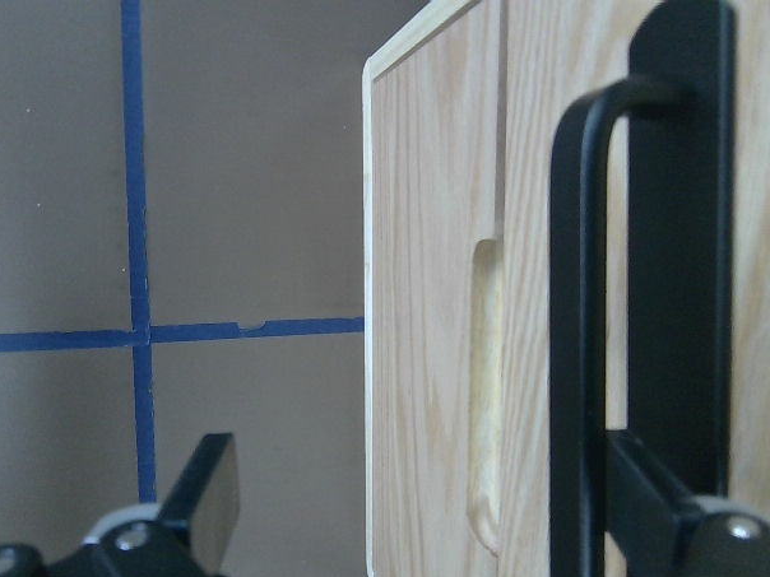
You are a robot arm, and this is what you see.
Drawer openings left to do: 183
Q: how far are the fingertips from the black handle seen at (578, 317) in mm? around 55 millimetres
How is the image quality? The image is a little soft and grainy, with dim, muted lighting.
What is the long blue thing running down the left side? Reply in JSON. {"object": "strip of blue tape"}
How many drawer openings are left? There are 183 drawer openings left to do.
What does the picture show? A gripper's two dark fingers are near a black handle on a light wooden panel, beside a grey-brown surface marked with blue tape.
